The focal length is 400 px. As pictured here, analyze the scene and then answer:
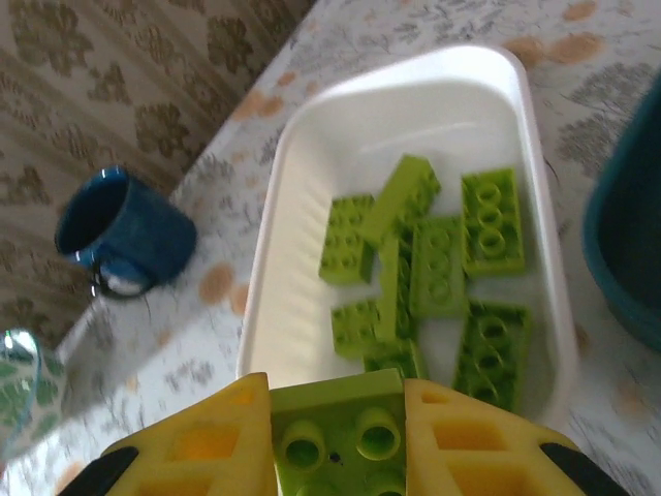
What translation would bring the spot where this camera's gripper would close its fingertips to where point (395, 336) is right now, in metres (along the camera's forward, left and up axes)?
(0.127, -0.032, -0.013)

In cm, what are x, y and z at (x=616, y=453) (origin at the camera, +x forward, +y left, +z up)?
(18.2, -12.9, -9.4)

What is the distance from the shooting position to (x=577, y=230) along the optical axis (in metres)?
0.232

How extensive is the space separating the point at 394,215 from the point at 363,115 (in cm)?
9.4

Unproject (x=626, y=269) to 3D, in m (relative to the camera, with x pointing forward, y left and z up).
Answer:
(0.208, -0.153, -0.011)

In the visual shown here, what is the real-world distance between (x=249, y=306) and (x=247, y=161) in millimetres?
216

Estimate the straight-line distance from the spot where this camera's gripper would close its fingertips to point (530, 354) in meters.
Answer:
0.151

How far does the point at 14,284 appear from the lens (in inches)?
16.99

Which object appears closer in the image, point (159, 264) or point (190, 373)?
point (190, 373)

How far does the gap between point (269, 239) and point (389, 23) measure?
0.922 ft

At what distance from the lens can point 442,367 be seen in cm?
23.1

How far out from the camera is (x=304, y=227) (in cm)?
29.0

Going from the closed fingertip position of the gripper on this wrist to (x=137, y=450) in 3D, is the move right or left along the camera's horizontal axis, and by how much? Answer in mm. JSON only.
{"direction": "left", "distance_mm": 32}

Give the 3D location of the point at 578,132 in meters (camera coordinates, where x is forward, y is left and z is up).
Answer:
(0.259, -0.159, 0.074)

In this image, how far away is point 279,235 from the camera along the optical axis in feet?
0.873

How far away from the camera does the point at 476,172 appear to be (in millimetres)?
276

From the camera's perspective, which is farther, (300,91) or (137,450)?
(300,91)

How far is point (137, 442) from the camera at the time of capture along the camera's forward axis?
0.065 meters

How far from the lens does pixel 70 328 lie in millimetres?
491

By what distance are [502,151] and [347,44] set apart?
0.233 meters

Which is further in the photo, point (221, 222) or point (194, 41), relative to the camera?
point (194, 41)

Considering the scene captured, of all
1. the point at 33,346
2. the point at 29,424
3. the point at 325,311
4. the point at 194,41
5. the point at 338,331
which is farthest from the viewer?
the point at 194,41

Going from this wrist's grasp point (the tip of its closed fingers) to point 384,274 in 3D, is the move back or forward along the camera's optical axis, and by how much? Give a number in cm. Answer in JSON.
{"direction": "forward", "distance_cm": 14.6}

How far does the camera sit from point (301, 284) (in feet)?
0.909

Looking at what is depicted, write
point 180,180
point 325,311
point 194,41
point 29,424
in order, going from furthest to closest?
point 180,180 > point 194,41 > point 29,424 > point 325,311

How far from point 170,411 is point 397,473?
0.929ft

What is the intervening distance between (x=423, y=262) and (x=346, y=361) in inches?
3.17
